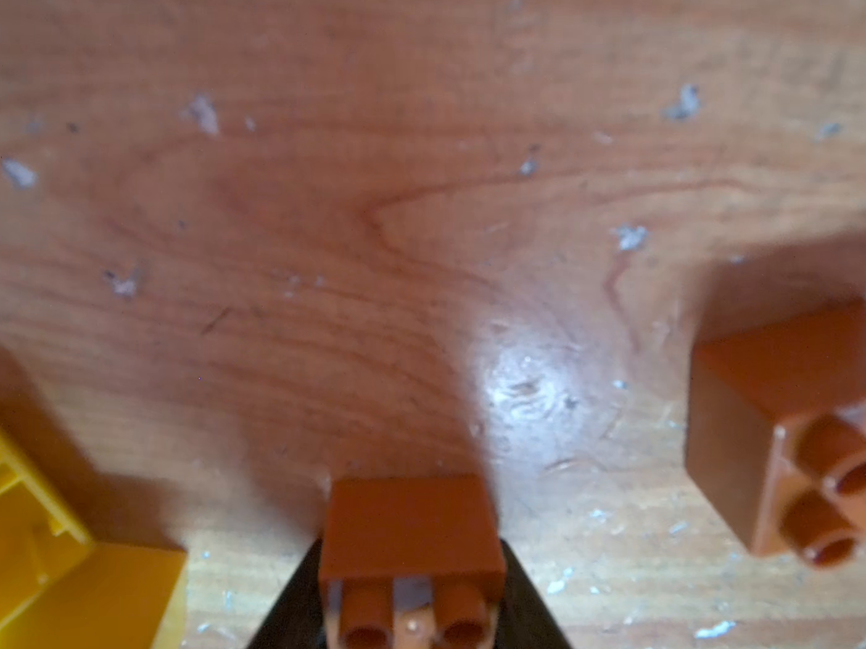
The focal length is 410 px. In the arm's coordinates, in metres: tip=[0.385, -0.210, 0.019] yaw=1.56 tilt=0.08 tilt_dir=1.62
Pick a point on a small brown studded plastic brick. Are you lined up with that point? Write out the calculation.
Small brown studded plastic brick: at (409, 521)
Going straight down, the gripper lands at: (401, 557)
Gap right in the picture: about 0.001 m
Gap up in the picture: about 0.021 m
Picture right, in the arm's axes = (cos(yaw), sin(yaw)) = (cos(1.56), sin(1.56)) = (0.011, 1.000)
Picture up, in the arm's axes = (-sin(yaw), cos(yaw)) = (-1.000, 0.011)
Move = gap right * picture right + gap up * picture up = 0.001 * (0.011, 1.000) + 0.021 * (-1.000, 0.011) = (-0.021, 0.001) m
Target = tip + move = (0.385, -0.210) + (-0.021, 0.001) = (0.364, -0.209) m
Distance to move = sqrt((-0.021)^2 + 0.001^2) = 0.021 m
Lined up (within 0.02 m)? 0.021 >= 0.02, so no
